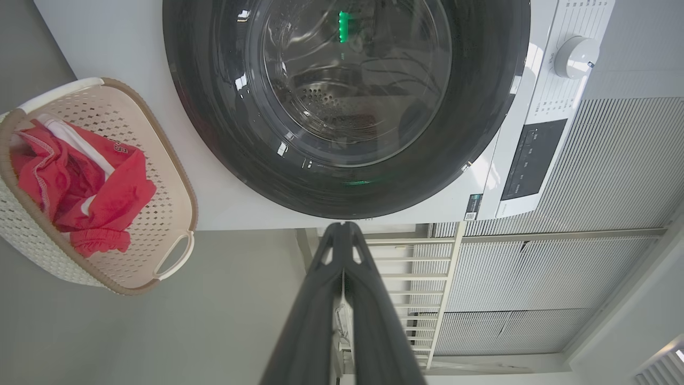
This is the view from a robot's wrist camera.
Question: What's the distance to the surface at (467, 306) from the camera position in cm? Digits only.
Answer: 226

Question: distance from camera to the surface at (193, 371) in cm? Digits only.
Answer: 69

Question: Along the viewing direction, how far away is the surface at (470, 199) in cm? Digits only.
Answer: 51

